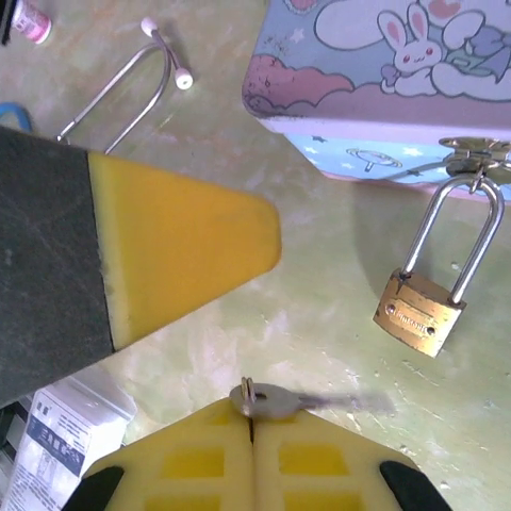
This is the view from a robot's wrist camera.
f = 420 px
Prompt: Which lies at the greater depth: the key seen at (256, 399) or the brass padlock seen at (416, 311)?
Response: the brass padlock

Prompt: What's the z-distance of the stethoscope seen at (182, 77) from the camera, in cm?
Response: 27.7 cm

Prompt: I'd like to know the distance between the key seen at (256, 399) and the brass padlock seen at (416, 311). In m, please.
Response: 0.103 m

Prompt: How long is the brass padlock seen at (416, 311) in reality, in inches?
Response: 2.8 in

